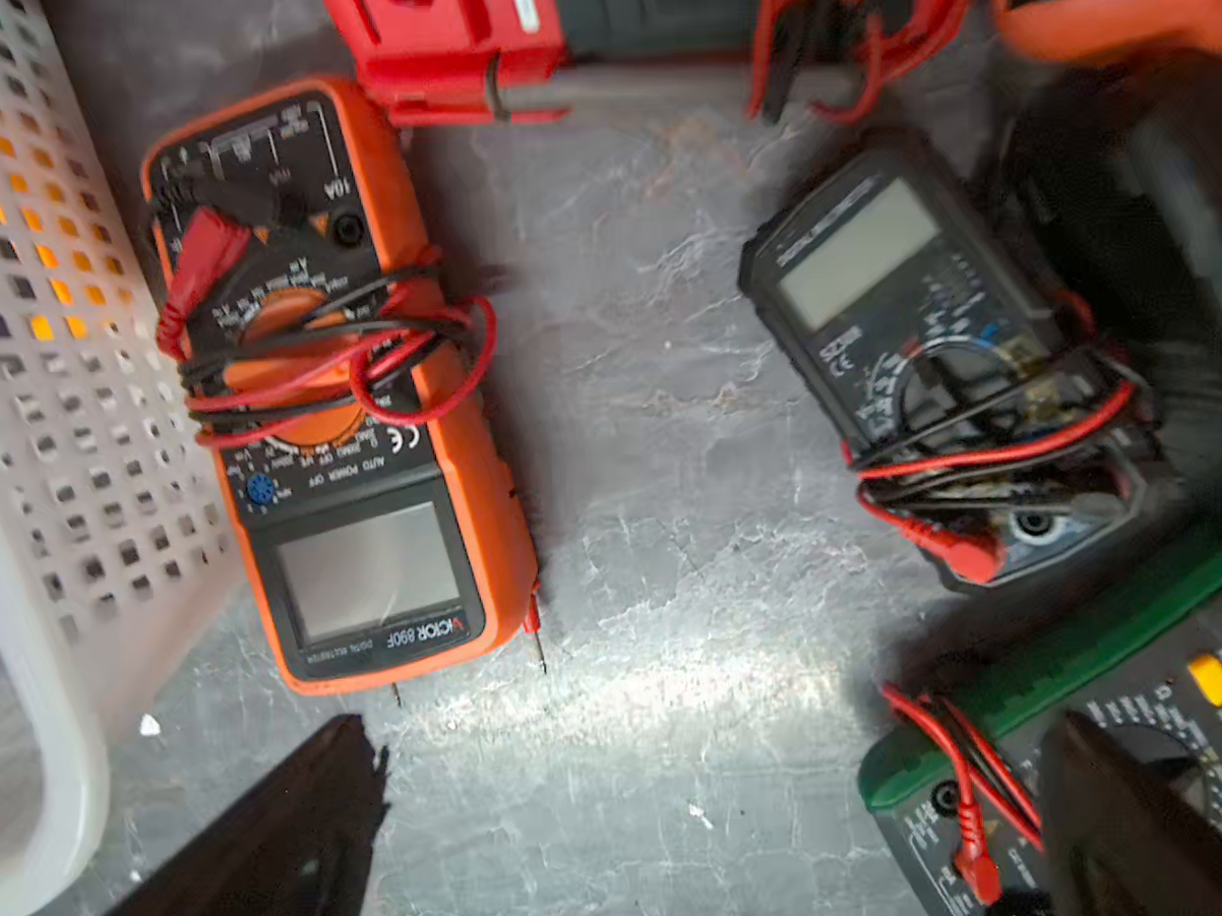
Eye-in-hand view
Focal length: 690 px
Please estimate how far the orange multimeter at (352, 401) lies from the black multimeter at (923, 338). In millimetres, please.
Approx. 162 millimetres

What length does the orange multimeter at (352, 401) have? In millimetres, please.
Approx. 168 millimetres

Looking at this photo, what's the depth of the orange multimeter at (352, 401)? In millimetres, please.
Approx. 197 millimetres

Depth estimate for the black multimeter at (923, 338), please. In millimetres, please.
Approx. 185 millimetres

